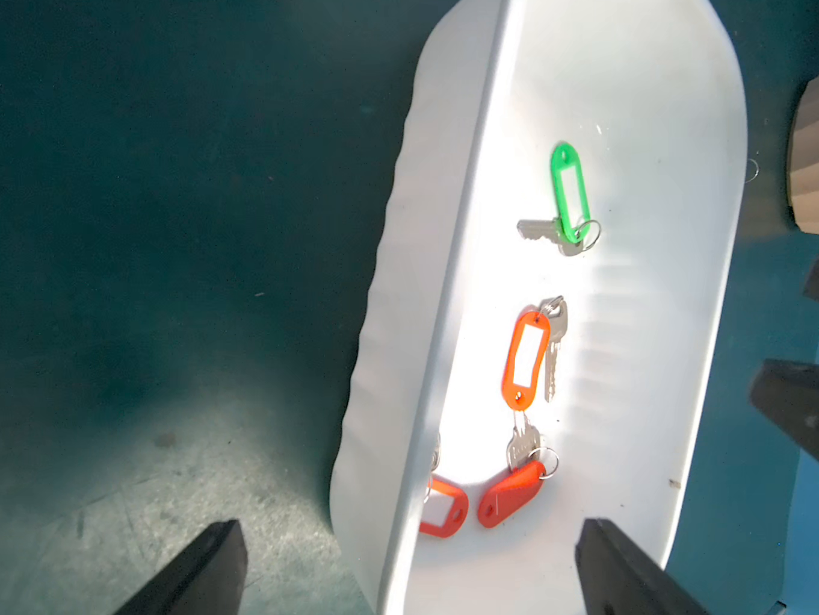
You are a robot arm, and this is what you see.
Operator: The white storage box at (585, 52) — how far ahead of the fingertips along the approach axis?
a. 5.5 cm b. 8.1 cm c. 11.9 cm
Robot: c
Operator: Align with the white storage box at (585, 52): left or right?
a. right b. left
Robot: a
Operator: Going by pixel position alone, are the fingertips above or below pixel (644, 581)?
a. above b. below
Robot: a
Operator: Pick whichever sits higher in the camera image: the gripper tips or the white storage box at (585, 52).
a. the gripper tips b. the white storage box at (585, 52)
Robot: b
